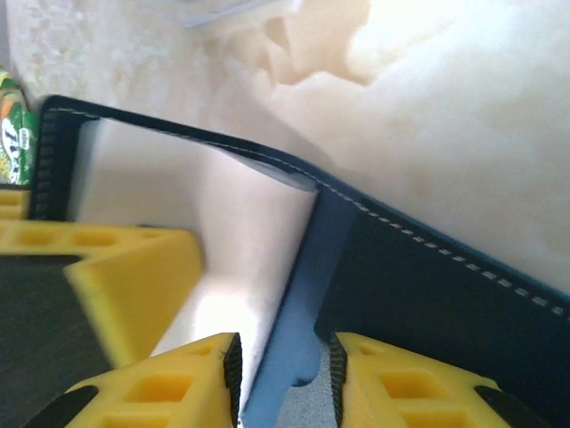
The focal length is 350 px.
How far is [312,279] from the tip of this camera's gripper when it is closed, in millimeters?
21

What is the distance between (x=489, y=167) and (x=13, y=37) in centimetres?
53.5

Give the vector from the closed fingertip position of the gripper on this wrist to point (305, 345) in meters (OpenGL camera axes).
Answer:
(0.006, -0.003, -0.013)

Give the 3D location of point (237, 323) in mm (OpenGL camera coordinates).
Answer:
(-16, -35, -116)

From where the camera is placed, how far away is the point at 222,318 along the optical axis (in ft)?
0.38

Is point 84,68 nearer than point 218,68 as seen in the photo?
No

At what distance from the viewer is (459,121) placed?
0.243ft

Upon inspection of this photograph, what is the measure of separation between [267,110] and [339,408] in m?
0.09

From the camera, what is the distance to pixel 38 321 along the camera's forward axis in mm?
70

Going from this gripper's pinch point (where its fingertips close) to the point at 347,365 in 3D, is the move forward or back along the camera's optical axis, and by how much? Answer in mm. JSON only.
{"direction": "back", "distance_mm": 17}

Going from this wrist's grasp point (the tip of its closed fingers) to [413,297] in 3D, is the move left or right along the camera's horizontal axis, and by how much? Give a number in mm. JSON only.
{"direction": "right", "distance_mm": 29}

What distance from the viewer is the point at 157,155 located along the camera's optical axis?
9.8 centimetres

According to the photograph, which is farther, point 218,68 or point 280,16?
point 218,68

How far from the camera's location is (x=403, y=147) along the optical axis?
0.08 metres

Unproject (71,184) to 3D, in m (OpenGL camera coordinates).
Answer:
(-0.061, 0.010, -0.099)

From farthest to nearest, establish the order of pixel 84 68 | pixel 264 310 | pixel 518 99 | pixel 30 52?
pixel 30 52
pixel 84 68
pixel 264 310
pixel 518 99

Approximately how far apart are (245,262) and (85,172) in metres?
0.05

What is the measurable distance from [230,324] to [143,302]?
0.04 m

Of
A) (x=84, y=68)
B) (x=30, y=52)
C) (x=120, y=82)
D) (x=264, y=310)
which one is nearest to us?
(x=264, y=310)

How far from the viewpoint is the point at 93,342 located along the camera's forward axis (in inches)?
2.99

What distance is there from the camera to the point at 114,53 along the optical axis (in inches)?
7.93

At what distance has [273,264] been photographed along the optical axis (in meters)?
0.11

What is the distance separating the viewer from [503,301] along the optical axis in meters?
0.07

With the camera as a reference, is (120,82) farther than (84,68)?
No

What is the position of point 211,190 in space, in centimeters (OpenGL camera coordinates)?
(-2.1, 0.8, -10.2)

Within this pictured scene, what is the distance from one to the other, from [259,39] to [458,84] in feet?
0.22

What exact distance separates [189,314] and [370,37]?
9.9 cm
